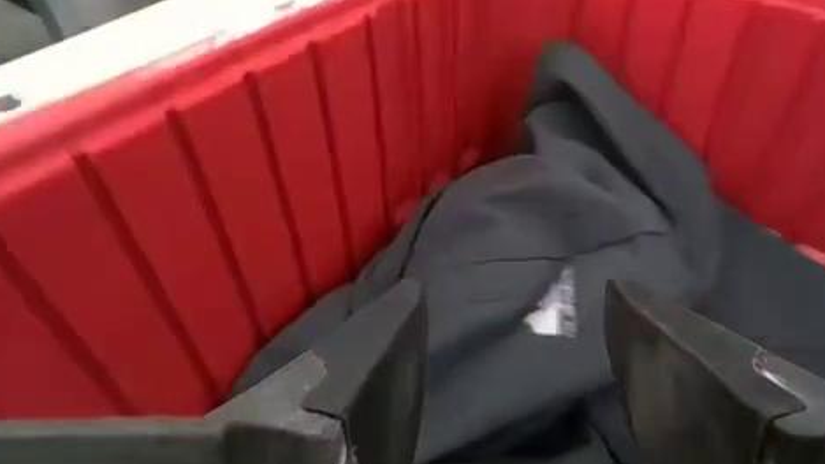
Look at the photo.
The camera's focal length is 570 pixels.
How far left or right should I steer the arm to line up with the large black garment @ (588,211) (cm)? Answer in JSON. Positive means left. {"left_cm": -5.0}
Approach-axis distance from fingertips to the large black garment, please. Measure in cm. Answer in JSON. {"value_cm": 16.3}
